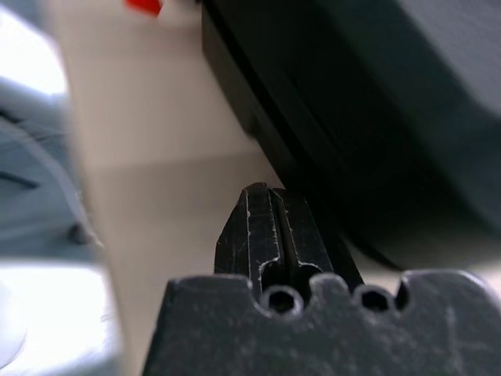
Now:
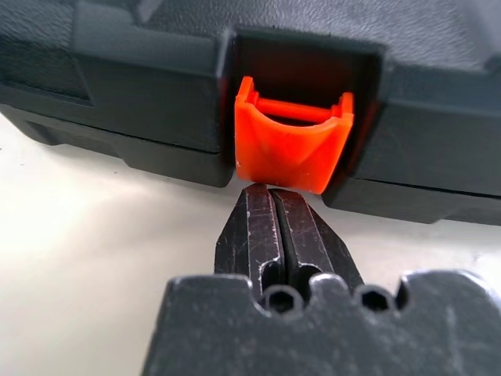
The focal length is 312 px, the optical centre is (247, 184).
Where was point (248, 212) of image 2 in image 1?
on the gripper
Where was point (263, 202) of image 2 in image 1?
on the gripper
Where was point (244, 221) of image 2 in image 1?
on the gripper
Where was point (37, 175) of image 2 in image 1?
out of view
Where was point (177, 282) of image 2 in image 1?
on the gripper
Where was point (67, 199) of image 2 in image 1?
out of view
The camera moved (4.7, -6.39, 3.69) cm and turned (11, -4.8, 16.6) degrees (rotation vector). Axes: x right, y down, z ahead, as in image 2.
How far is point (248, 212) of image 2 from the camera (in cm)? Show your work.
Match in image 1: it moves with the camera, so can't triangulate
Depth by eye ≈ 7.6 cm
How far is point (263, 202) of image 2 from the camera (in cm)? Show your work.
Match in image 1: it moves with the camera, so can't triangulate
Depth by eye ≈ 8.0 cm
